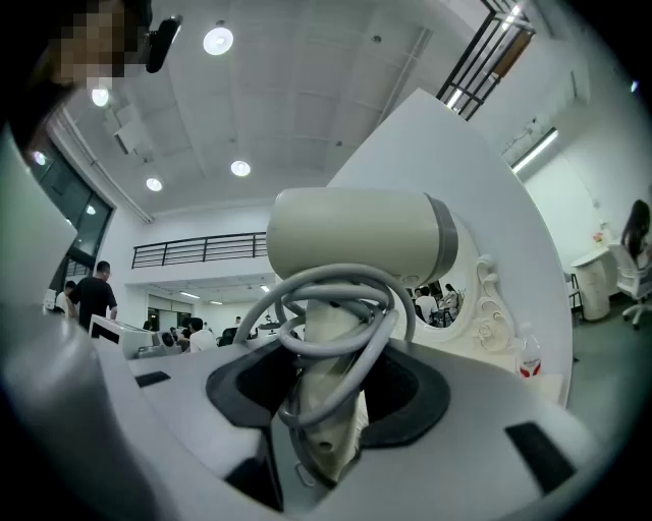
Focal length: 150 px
Q1. Range to pixel [264, 223], in centimetres?
A1. The range from the camera to pixel [264, 223] is 417 cm.

Q2. In this picture, how far from the camera is the hair dryer at [358, 235], in centimetres? If it isn't there, say 'not visible'.
A2. Measured from the camera, the hair dryer at [358, 235] is 9 cm away.

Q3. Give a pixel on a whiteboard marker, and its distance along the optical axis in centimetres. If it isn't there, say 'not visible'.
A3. not visible

Q4. What is the Euclidean distance between pixel [424, 129] and pixel [462, 253], in centimetres?
A4. From pixel [424, 129] to pixel [462, 253] it is 59 cm.

